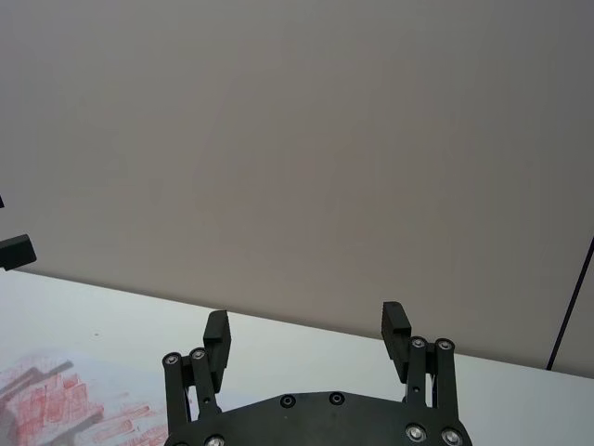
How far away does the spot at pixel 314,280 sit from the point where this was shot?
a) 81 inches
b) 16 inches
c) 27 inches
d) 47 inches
b
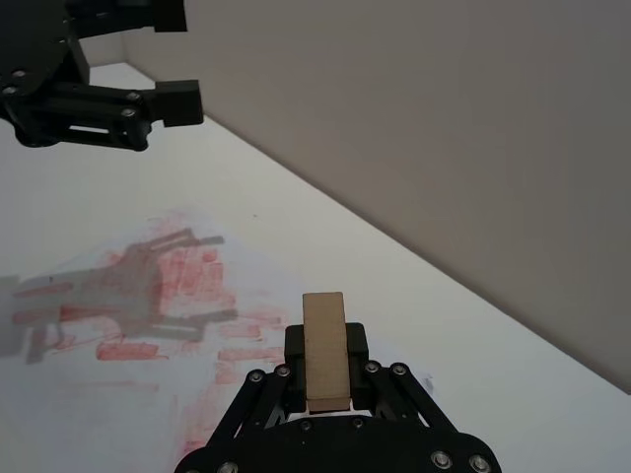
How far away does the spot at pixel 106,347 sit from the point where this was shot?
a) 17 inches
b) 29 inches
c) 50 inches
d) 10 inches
d
